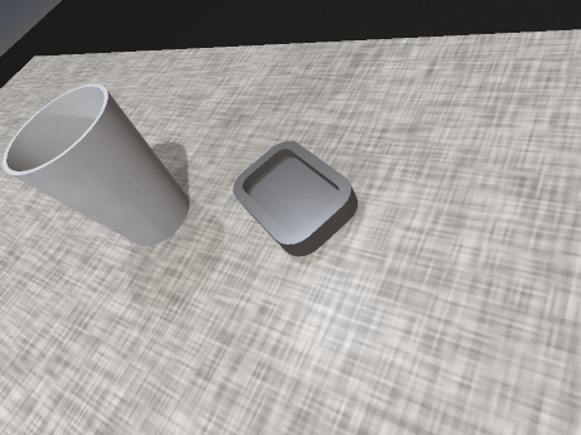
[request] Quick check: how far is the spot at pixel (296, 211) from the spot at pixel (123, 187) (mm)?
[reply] 117
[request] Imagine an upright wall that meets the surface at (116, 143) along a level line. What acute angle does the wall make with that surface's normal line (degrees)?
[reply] 83
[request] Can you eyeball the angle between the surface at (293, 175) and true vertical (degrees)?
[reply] 90
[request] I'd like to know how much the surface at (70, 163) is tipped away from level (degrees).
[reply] 83
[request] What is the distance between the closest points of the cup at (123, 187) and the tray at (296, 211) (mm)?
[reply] 49
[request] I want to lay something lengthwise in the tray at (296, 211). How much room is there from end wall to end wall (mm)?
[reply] 75
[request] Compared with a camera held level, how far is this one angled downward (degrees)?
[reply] 47
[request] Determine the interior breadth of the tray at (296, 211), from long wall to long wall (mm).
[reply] 46
